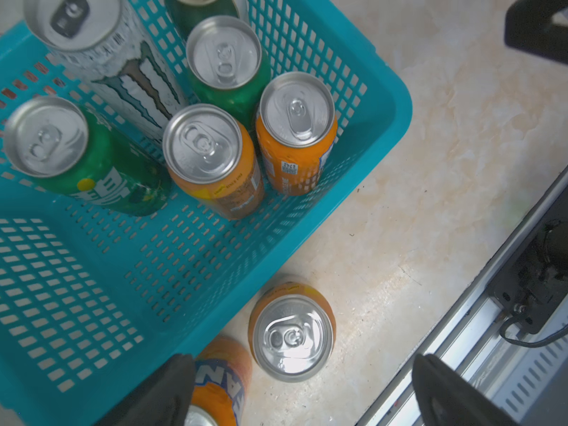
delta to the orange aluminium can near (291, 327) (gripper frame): Left 0.002 m; down 0.040 m; forward 0.049 m.
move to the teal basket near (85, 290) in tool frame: Left 0.205 m; down 0.072 m; forward 0.118 m.
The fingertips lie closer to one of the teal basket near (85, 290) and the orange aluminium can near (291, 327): the orange aluminium can.
